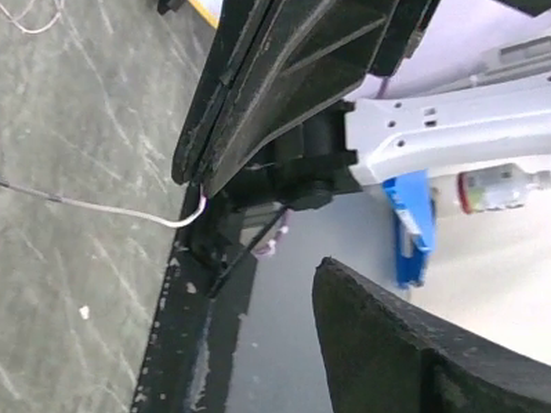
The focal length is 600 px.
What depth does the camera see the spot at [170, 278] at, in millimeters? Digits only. 526
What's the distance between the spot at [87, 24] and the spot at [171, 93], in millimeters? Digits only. 114
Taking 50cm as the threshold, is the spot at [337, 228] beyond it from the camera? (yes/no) Yes
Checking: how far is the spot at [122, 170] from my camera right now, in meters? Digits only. 0.494
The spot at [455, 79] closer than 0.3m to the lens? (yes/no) No
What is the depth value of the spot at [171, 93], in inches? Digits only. 22.5
